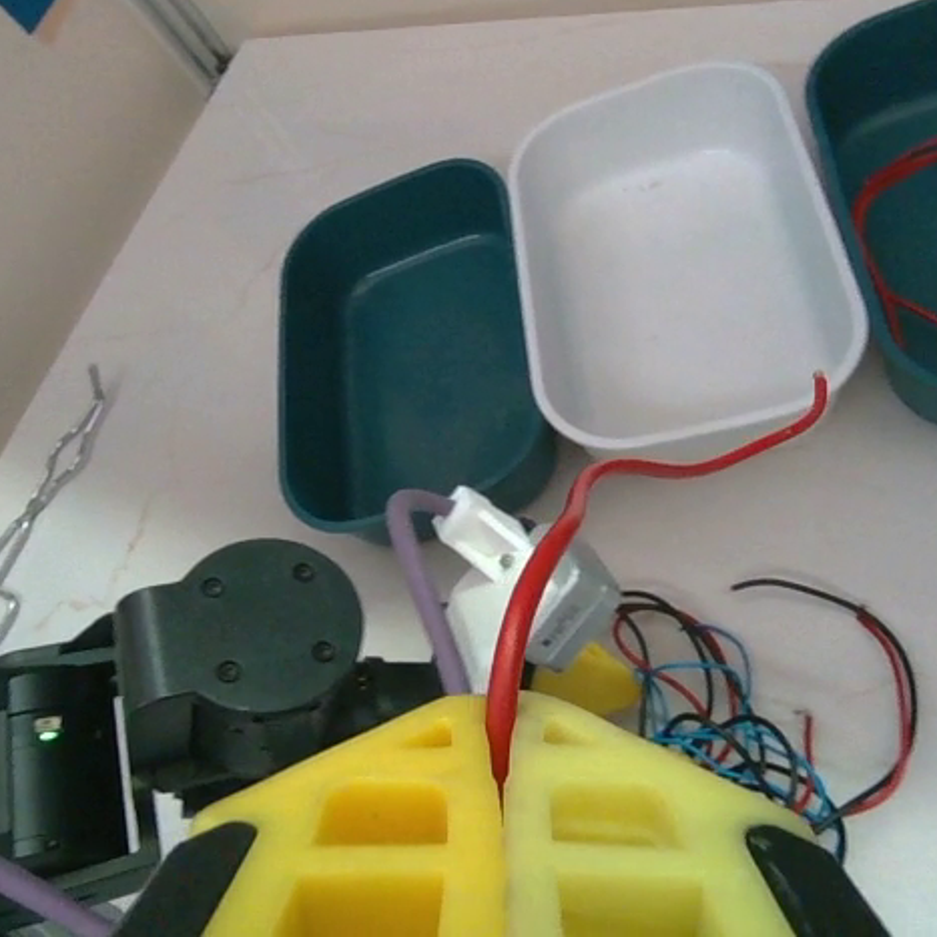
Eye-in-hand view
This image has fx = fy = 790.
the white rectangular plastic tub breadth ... 163 millimetres
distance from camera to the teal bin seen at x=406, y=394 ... 528 millimetres
